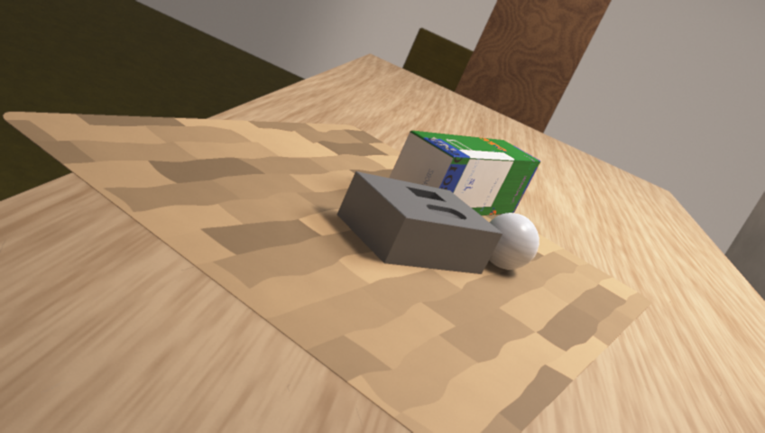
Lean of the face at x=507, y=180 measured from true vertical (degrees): 0°
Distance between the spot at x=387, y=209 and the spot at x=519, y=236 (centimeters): 11 centimetres
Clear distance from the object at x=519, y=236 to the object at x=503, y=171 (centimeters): 4 centimetres
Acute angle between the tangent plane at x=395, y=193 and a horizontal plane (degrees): 0°
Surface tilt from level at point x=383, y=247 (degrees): 90°
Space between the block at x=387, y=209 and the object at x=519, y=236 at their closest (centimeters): 1 centimetre
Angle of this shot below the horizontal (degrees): 18°
